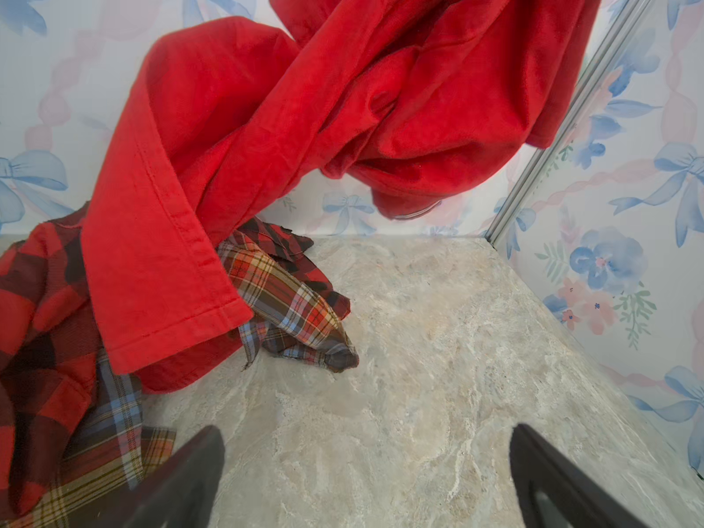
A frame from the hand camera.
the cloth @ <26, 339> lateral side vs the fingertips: left
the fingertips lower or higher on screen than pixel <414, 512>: higher
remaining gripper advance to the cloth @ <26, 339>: 142 mm
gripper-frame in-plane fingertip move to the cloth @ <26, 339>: left: 288 mm / down: 75 mm
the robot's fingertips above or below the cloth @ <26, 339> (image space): below
